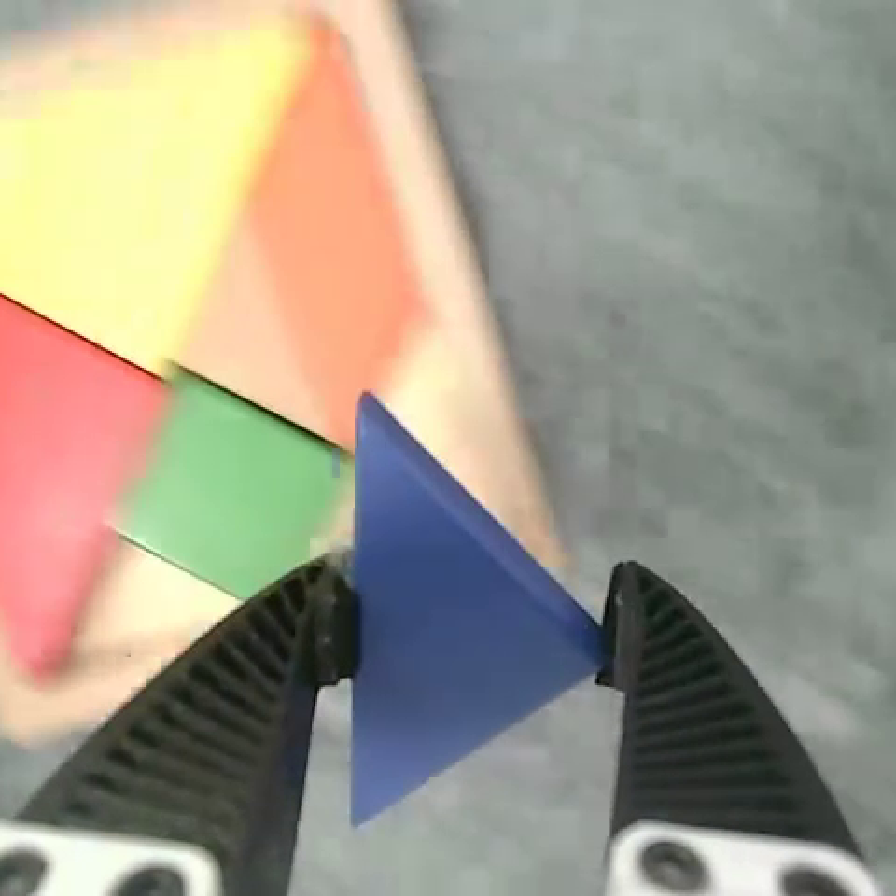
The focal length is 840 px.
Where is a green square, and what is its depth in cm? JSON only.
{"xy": [234, 495], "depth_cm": 16.5}
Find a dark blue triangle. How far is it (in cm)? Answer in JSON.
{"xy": [439, 607], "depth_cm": 12.1}
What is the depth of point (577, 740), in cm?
18.4
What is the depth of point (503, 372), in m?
0.171
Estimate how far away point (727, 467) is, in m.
0.174
